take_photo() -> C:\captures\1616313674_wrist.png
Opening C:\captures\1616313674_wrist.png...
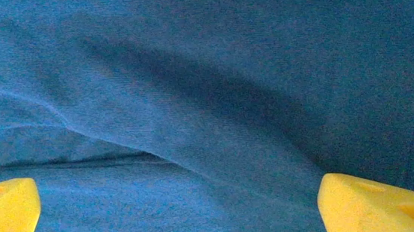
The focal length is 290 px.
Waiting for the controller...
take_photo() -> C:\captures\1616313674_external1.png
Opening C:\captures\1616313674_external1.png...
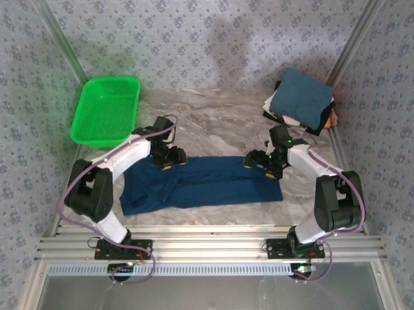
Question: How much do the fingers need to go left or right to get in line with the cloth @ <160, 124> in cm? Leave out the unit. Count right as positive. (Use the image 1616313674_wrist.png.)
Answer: -0.8

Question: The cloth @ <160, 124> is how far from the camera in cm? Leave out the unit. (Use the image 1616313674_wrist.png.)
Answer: 12.9

